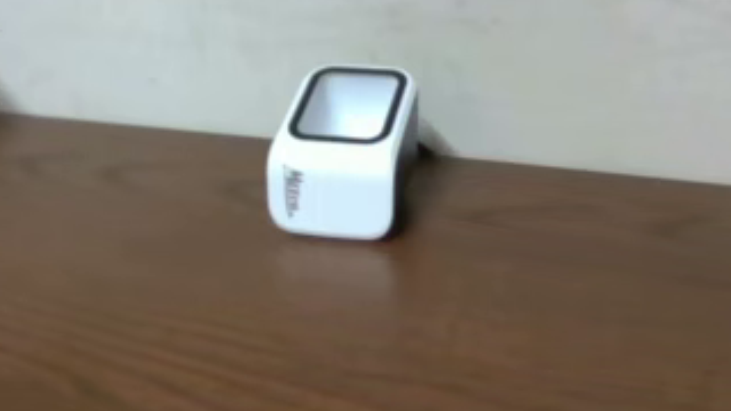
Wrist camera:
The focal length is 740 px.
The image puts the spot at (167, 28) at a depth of 64.8 cm.
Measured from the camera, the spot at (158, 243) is 50.9 cm away.
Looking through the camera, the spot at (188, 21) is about 63.9 cm away.
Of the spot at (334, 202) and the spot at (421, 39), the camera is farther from the spot at (421, 39).
